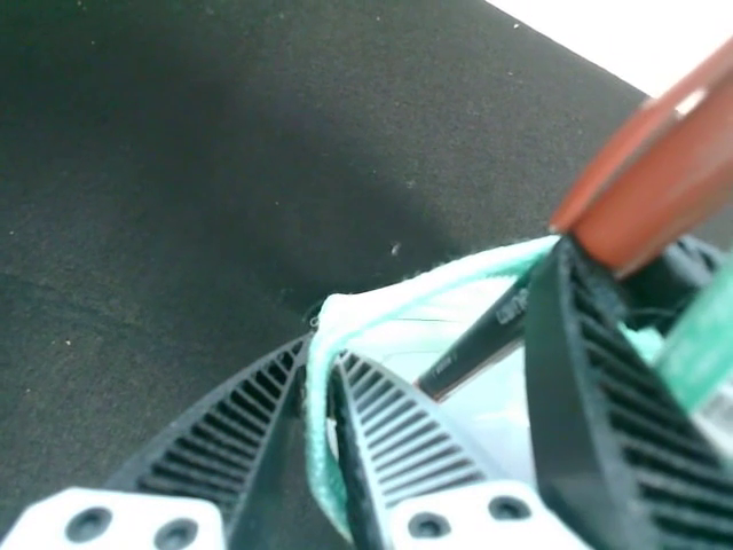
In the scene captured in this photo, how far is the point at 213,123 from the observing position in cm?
24.9

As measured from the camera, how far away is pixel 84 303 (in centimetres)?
23.7

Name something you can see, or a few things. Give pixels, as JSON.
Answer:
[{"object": "glue stick", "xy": [701, 355]}, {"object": "black pen", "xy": [481, 335]}]

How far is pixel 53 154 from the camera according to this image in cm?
23.6

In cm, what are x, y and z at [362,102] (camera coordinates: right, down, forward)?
(0.4, -8.3, 26.2)

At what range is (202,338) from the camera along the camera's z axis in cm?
24.7

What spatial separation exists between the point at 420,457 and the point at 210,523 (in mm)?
37

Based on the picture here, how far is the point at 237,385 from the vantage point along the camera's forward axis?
0.378 ft

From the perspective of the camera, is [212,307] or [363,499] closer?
[363,499]

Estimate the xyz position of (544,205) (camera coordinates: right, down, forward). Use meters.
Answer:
(0.102, -0.033, 0.281)

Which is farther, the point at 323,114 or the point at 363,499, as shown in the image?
the point at 323,114

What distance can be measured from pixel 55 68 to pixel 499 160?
0.218 metres

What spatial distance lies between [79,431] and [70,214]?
0.097 meters

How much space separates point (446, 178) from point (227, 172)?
11.0cm

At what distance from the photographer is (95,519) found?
0.074 m

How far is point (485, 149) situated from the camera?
0.900 ft

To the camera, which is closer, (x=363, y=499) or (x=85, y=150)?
(x=363, y=499)

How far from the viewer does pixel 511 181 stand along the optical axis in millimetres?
277
